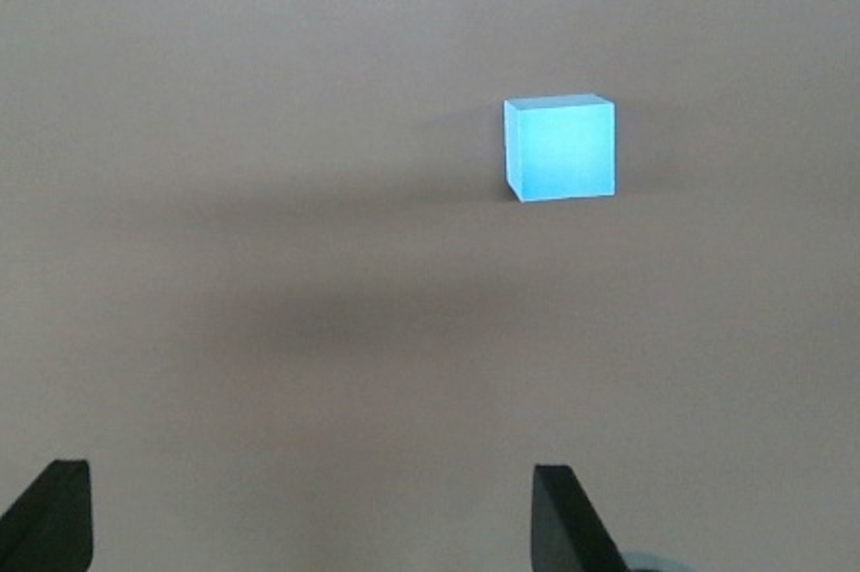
Prompt: How far is the blue block near (563,147) displaced sideways from the gripper fingers?
Response: right 14.0 cm

Prompt: How far is the blue block near (563,147) in front of your fingers, counting only the gripper's forward direction?
Response: 32.7 cm

Prompt: how about the blue block near (563,147), up or down from the gripper axis in the gripper cam?
Response: up

